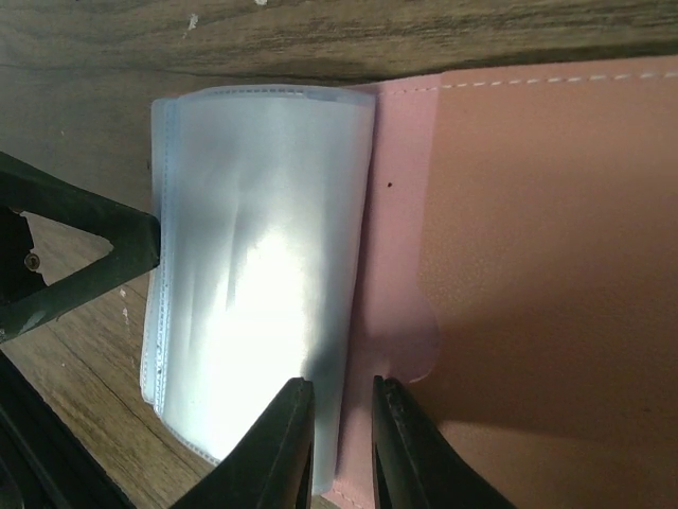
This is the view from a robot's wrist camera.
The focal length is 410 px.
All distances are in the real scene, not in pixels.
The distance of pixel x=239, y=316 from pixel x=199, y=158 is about 4.1 centimeters.
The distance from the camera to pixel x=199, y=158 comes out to 10.4 centimeters.
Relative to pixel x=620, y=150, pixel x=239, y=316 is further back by 3.4 centimeters.
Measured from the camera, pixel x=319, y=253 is 9.0 centimeters away.
